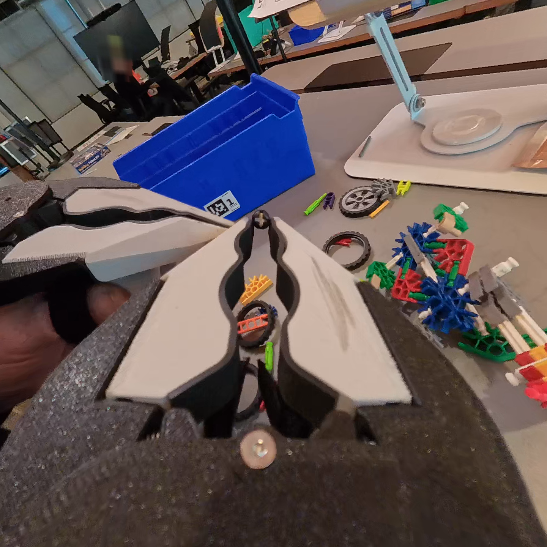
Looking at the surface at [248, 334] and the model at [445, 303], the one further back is the surface at [248, 334].
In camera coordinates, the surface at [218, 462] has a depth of 0.051m.
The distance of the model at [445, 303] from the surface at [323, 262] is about 0.123m.
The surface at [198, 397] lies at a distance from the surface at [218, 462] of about 0.019m.
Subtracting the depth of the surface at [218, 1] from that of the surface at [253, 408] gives -0.689m.
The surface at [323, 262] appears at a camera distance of 0.105m.
